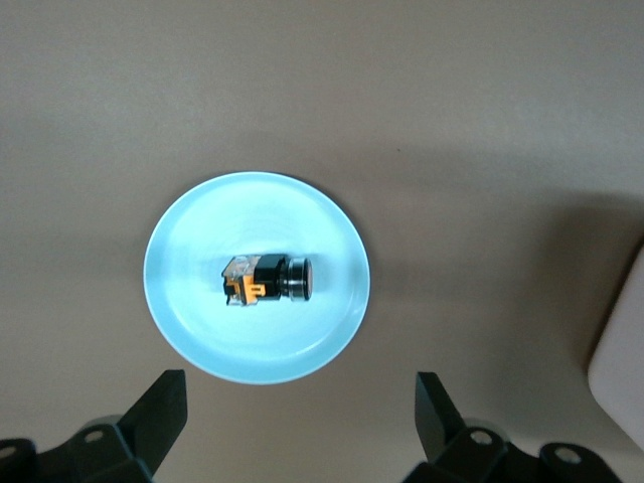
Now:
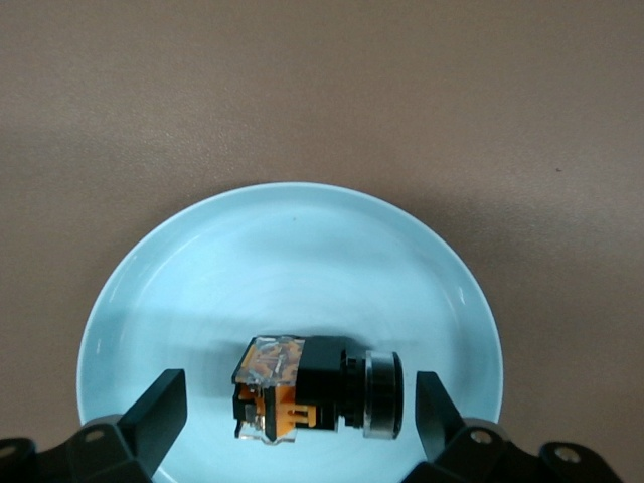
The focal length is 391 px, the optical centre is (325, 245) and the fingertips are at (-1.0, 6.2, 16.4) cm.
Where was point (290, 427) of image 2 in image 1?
[253, 297]
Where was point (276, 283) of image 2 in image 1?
[245, 226]
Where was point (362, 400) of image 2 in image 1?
[287, 282]
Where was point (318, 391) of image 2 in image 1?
[264, 278]
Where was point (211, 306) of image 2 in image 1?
[211, 239]
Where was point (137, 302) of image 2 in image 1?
[170, 240]
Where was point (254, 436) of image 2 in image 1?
[236, 303]
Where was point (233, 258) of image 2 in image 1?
[220, 214]
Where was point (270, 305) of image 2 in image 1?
[241, 238]
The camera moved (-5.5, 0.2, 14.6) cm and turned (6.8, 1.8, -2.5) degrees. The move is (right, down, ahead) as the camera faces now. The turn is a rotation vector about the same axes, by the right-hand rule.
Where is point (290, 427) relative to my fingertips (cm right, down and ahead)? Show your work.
In image 1: (253, 297)
Lens distortion: small
With the camera's turn undone = (253, 297) rotated by (-6.8, -1.8, 2.5) degrees = (235, 342)
Disparity in y = 342 - 427 = -85 px
Pixels from centre = 342 - 245 = 97 px
Depth = (focal length · move down - pixels from centre · move ahead) / disparity = (391 · 0.2 - 97 · 14.6) / (-85) = (78.2 - 1416.2) / (-85) = -1338 / (-85) = 15.7 cm
Right of the camera = (x - centre x) · depth / focal length = (290 - 325) · 15.7 / 391 = -1.4 cm
Down from the camera = (y - centre y) · depth / focal length = (427 - 245) · 15.7 / 391 = 7.3 cm
From the fingertips = (right, down, depth) - fingertips = (-1.4, 7.3, 15.7) - (-1.0, 6.2, 16.4) = (-0.4, 1.1, -0.7) cm
Between the fingers? maybe
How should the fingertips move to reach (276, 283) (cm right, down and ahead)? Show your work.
In image 1: (245, 226)
Lens distortion: small
With the camera's turn undone = (245, 226) rotated by (-6.8, -1.8, 2.5) degrees = (232, 269)
Disparity in x = 232 - 276 = -44 px
Pixels from centre = 232 - 325 = -93 px
Depth = (focal length · move right - pixels from centre · move ahead) / disparity = (391 · (-5.5) - (-93) · 14.6) / (-44) = (-2150.5 - (-1357.8)) / (-44) = -792.7 / (-44) = 18.0 cm
Right of the camera = (x - centre x) · depth / focal length = (276 - 325) · 18.0 / 391 = -2.3 cm
Down from the camera = (y - centre y) · depth / focal length = (283 - 245) · 18.0 / 391 = 1.7 cm
From the fingertips = (right, down, depth) - fingertips = (-2.3, 1.7, 18.0) - (-1.0, 6.2, 16.4) = (-1.3, -4.5, 1.6) cm
Between the fingers? no
